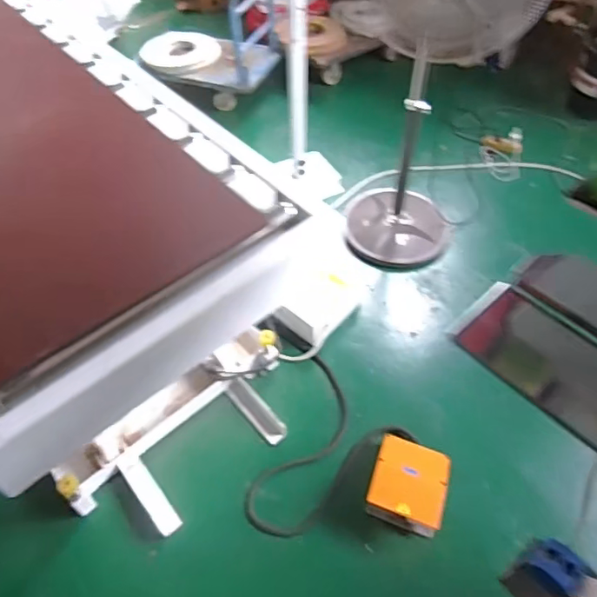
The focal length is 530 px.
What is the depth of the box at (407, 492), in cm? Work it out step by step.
Edges: (422, 445), (398, 528)
True size ≈ 23.1 cm
Size in the image = √((422 - 398)² + (528 - 445)²) = 86 px
Distance from the camera = focal length × true size / size in the image = 530 × 23.1 / 86 = 142.4 cm
